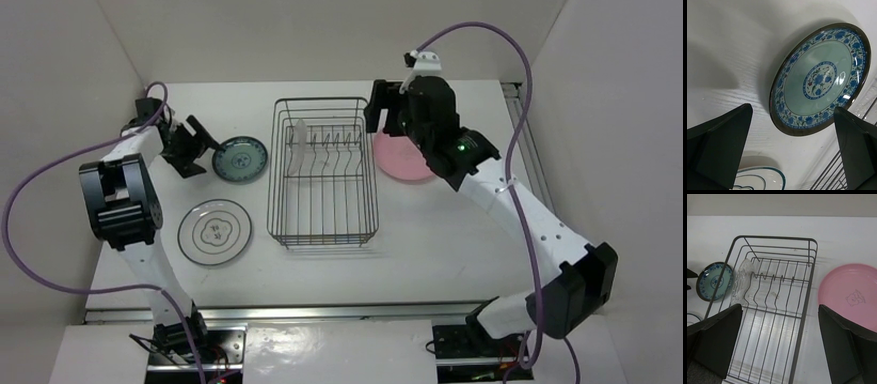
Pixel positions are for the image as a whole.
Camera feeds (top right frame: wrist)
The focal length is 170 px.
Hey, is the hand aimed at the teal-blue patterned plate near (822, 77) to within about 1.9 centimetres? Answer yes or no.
No.
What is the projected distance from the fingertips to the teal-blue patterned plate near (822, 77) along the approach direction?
2.5 inches.
